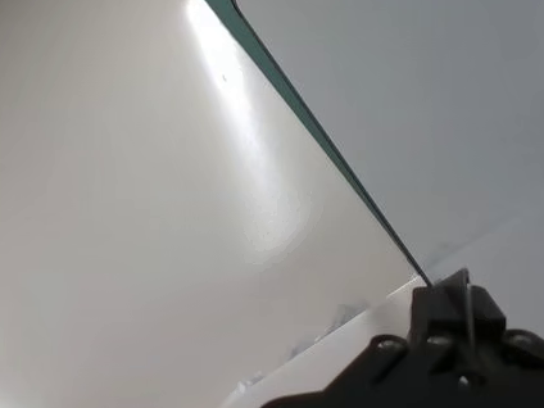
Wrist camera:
1. What distance separates the point at (x=501, y=46) from the camera?
0.89 m, roughly.
2. Please tell me the depth of the point at (x=84, y=385) as seen from the camera.
Roughly 1.22 m from the viewpoint.
3. For this image, determine the depth of the point at (x=409, y=96).
0.86 m from the camera.
